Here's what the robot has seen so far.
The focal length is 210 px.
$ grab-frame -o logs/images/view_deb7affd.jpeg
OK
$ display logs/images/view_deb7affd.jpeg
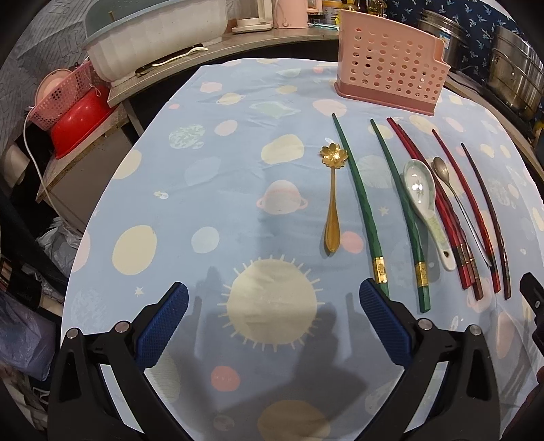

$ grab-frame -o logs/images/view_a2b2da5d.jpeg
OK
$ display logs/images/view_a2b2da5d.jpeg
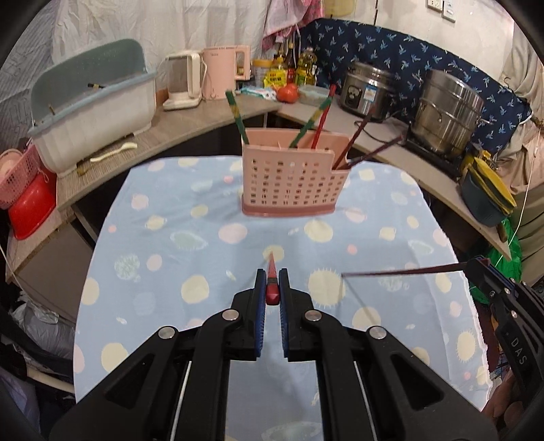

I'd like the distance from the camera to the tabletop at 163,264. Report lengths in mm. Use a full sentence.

From where the picture was taken, the tabletop at 163,264 is about 299 mm away.

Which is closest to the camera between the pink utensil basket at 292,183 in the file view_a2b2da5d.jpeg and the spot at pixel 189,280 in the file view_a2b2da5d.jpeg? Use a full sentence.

For the pink utensil basket at 292,183 in the file view_a2b2da5d.jpeg versus the spot at pixel 189,280 in the file view_a2b2da5d.jpeg, closer to the camera is the spot at pixel 189,280 in the file view_a2b2da5d.jpeg.

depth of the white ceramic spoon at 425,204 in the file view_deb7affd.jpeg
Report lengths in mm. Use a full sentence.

The estimated depth of the white ceramic spoon at 425,204 in the file view_deb7affd.jpeg from the camera is 160 mm.

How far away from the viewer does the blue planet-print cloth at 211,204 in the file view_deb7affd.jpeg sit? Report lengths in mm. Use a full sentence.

The blue planet-print cloth at 211,204 in the file view_deb7affd.jpeg appears at a camera distance of 182 mm.

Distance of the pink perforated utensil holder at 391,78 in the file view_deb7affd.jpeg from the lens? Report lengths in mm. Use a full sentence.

The camera is separated from the pink perforated utensil holder at 391,78 in the file view_deb7affd.jpeg by 222 mm.

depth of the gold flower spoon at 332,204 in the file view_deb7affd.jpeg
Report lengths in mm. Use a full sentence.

The picture puts the gold flower spoon at 332,204 in the file view_deb7affd.jpeg at a depth of 171 mm.

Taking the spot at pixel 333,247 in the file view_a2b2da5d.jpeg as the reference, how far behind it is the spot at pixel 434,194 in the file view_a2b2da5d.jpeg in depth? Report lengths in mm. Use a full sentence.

The spot at pixel 434,194 in the file view_a2b2da5d.jpeg sits deeper in the scene than the spot at pixel 333,247 in the file view_a2b2da5d.jpeg, by 148 mm.

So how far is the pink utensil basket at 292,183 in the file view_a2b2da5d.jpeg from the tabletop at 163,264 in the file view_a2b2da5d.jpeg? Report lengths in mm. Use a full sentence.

The direct distance between the pink utensil basket at 292,183 in the file view_a2b2da5d.jpeg and the tabletop at 163,264 in the file view_a2b2da5d.jpeg works out to 250 mm.

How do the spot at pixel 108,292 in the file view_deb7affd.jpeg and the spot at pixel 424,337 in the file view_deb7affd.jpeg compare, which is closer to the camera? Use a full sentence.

Comparing the spot at pixel 108,292 in the file view_deb7affd.jpeg with the spot at pixel 424,337 in the file view_deb7affd.jpeg, the nearer to the camera is the spot at pixel 424,337 in the file view_deb7affd.jpeg.

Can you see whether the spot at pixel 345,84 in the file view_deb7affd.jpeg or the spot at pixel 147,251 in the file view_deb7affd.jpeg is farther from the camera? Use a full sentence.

Of the pair the spot at pixel 345,84 in the file view_deb7affd.jpeg and the spot at pixel 147,251 in the file view_deb7affd.jpeg, the one farther out is the spot at pixel 345,84 in the file view_deb7affd.jpeg.

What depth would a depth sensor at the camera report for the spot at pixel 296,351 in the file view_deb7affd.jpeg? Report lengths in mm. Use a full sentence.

From the lens, the spot at pixel 296,351 in the file view_deb7affd.jpeg is about 115 mm away.

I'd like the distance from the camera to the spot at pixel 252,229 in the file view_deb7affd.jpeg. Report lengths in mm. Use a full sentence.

From the lens, the spot at pixel 252,229 in the file view_deb7affd.jpeg is about 165 mm away.

